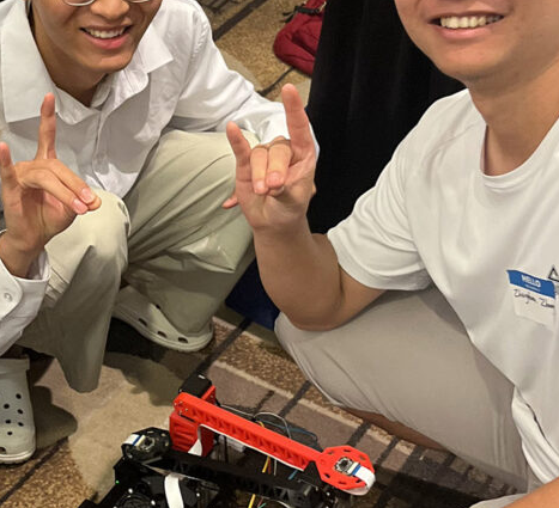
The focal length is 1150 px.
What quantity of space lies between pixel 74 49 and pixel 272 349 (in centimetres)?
65

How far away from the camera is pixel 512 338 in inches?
51.2

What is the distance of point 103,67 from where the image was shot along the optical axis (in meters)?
1.53

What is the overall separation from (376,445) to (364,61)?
59cm

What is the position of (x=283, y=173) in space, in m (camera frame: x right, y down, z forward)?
(0.00, -0.09, 1.27)

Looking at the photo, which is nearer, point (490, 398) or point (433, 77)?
point (490, 398)

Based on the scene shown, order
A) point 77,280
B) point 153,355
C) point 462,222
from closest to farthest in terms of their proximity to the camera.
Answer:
1. point 462,222
2. point 77,280
3. point 153,355

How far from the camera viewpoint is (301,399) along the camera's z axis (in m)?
1.83

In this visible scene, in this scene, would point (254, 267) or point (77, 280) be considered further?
point (254, 267)

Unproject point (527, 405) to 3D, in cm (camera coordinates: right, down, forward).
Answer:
(28, 17, 133)

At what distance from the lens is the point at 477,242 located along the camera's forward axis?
1.29 meters

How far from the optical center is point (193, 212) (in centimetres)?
180

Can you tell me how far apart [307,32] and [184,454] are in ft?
4.53

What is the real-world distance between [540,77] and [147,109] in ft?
2.48

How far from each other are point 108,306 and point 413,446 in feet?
1.68

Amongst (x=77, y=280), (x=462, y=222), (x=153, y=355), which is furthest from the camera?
(x=153, y=355)

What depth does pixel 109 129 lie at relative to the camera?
1.72m

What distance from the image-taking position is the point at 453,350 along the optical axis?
1460 mm

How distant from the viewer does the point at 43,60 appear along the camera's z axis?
1.60 meters

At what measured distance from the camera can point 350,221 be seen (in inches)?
57.5

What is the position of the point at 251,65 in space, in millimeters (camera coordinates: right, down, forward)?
(-64, -435, 2634)

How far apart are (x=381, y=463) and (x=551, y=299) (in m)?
0.59

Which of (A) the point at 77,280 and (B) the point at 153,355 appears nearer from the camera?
(A) the point at 77,280
